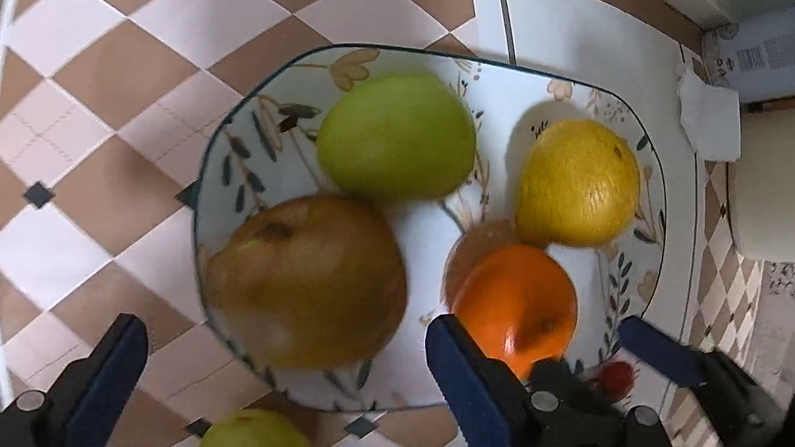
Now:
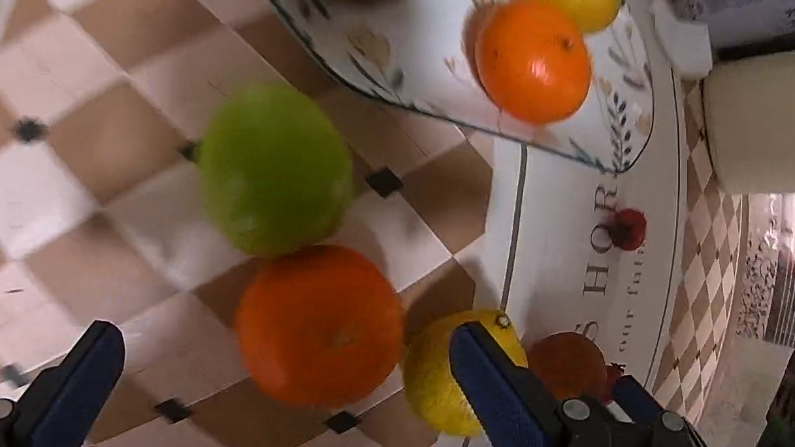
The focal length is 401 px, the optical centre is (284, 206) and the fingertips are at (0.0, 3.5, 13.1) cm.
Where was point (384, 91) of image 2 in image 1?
[347, 398]
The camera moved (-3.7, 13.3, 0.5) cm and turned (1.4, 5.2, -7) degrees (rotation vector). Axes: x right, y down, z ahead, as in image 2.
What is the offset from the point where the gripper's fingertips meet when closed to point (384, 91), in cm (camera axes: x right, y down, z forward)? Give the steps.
In image 1: (347, 398)
Lens distortion: large, but it has little effect on this depth
Without the rotation = (347, 398) rotated by (-1.4, -5.2, 7) degrees = (286, 413)
Shift in y = 413 − 91 = 322 px
Pixels from centre = 413 − 206 = 207 px
Depth = (focal length × move down − pixels from centre × move ahead) / shift = (401 × 13.3 − 207 × 0.5) / 322 = (5333.3 − 103.5) / 322 = 5229.8 / 322 = 16.2 cm
Right of the camera ≈ 4.3 cm
Down from the camera ≈ -4.9 cm
From the fingertips = (right, down, depth) − fingertips = (4.3, -4.9, 16.2) − (0.0, 3.5, 13.1) = (4.3, -8.4, 3.1) cm
Is that point where the fingertips would close? no
